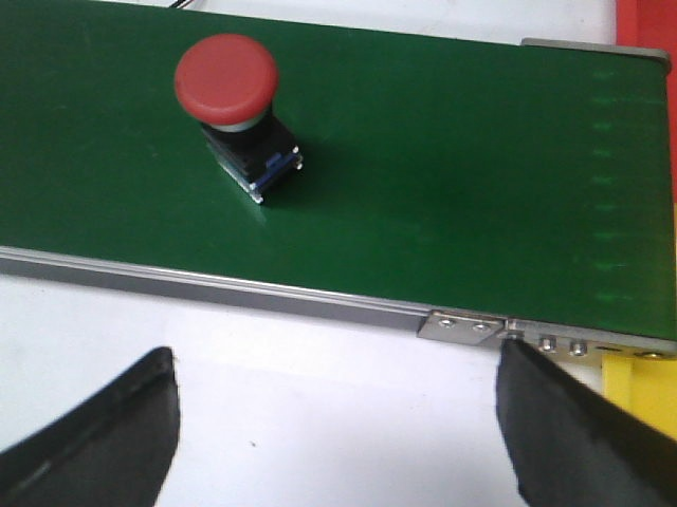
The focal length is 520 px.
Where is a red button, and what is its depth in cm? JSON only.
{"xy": [226, 74], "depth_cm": 18.8}
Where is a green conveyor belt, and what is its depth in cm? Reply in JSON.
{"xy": [478, 176], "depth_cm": 25.9}
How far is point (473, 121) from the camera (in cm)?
26.8
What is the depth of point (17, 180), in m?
0.265
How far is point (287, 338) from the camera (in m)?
0.307
